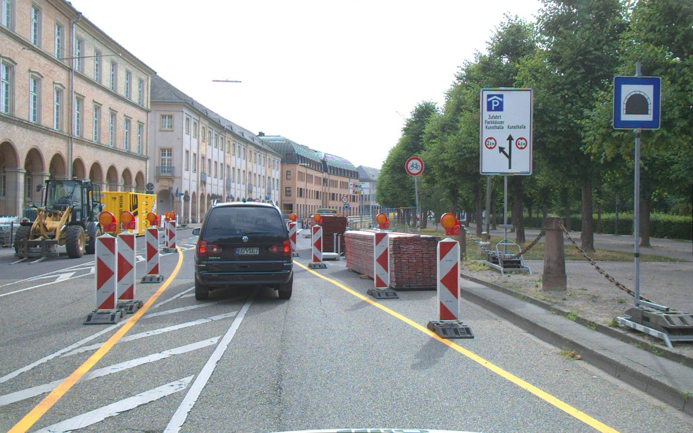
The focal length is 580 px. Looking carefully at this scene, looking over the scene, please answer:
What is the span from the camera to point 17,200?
31438 mm

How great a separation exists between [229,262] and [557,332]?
16.9ft

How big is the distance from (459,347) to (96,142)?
40.2m

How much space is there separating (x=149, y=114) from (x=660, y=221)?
45346 millimetres

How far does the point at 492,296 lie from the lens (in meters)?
9.90

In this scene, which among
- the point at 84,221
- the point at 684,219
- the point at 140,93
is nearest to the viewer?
the point at 84,221

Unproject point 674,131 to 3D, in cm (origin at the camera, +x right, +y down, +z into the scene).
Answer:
(783, -189, 1415)

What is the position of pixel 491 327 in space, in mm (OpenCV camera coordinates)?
(1928, 1508, 8087)

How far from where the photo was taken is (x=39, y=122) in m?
33.9

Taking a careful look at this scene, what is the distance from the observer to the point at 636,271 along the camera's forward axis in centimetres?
1442

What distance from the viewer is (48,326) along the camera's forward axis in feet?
26.4

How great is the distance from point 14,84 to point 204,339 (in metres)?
29.6

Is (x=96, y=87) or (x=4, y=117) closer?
(x=4, y=117)

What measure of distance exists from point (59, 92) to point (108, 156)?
27.0 feet

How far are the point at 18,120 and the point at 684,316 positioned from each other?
33000 mm

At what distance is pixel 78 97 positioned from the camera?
38898 millimetres

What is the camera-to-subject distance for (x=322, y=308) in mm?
9656

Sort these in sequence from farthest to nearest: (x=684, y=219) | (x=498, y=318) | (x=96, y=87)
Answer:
(x=684, y=219)
(x=96, y=87)
(x=498, y=318)

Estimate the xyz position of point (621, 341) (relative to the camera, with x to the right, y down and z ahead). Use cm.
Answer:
(304, 138, 657)

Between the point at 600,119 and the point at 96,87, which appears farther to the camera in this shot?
the point at 96,87

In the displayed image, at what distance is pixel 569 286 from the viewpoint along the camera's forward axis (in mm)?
9773

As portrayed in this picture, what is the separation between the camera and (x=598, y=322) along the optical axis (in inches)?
288
